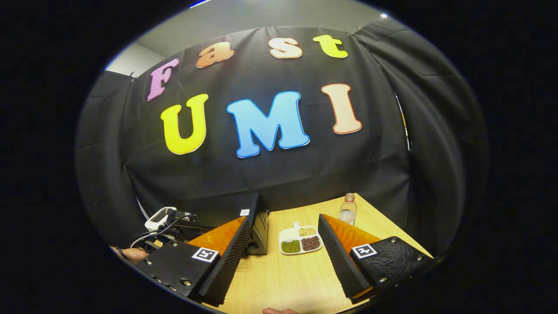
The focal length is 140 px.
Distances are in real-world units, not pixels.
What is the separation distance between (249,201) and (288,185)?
0.719ft

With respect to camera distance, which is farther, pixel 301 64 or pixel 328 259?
pixel 301 64

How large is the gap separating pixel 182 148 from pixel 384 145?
1032 millimetres

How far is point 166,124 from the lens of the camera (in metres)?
0.524

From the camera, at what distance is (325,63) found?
0.520m

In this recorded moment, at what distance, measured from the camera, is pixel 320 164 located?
62.2cm

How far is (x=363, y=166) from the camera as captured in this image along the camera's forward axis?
634 mm

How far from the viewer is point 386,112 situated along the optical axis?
544mm

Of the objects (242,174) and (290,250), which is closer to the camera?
(290,250)

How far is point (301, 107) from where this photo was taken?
56.2 cm

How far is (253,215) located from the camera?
0.395 m

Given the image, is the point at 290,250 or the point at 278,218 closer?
the point at 290,250

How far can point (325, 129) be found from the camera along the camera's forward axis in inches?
23.06

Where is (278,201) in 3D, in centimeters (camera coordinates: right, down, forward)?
(-0.4, 22.9, 66.2)

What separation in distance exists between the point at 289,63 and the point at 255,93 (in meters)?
0.250

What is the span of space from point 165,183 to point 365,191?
3.677 feet

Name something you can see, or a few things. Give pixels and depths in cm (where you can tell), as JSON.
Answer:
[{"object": "plastic bottle", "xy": [347, 211], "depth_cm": 36.3}, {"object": "grey wall", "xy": [261, 13]}]

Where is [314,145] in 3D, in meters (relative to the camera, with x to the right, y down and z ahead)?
(0.156, -0.075, 0.600)
